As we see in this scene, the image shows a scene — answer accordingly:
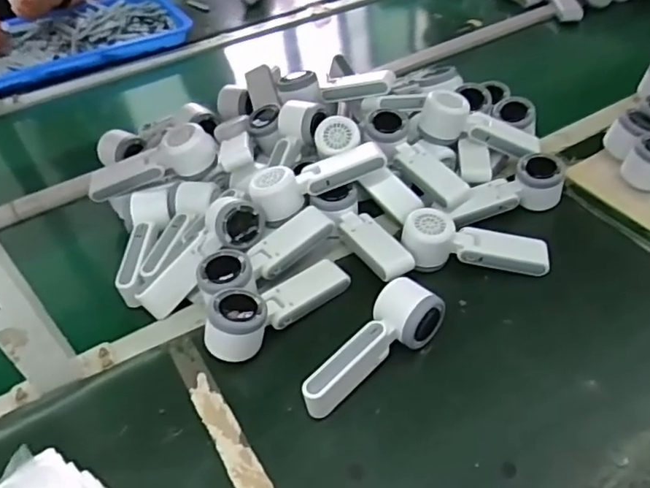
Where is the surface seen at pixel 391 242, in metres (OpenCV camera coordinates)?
(0.076, -0.002, 0.643)

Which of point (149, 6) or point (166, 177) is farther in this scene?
point (149, 6)

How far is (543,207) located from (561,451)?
0.318 meters

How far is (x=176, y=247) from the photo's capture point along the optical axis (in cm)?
67.2

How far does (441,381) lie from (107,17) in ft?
3.550

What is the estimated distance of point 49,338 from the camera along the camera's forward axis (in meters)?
0.547

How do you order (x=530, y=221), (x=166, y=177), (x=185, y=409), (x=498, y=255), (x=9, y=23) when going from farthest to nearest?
1. (x=9, y=23)
2. (x=166, y=177)
3. (x=530, y=221)
4. (x=498, y=255)
5. (x=185, y=409)

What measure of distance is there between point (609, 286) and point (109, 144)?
2.261 ft

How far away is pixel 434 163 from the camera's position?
71.0 cm

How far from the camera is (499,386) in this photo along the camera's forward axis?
1.736 ft

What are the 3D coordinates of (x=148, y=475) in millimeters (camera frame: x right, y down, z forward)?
(-153, 201, 505)

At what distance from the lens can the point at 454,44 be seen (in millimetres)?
1064

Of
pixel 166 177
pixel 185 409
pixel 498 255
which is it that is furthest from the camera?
pixel 166 177

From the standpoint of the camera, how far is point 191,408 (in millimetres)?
552

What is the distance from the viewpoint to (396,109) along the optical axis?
77.3 cm

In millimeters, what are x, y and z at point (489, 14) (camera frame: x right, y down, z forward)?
(376, -523, 1282)

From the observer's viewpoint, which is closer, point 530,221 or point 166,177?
point 530,221

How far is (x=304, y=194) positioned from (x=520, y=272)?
10.58 inches

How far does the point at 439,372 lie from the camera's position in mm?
553

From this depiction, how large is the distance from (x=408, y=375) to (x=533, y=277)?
0.190 m

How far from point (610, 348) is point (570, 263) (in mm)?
129

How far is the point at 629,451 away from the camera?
0.478m

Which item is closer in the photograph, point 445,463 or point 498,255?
point 445,463
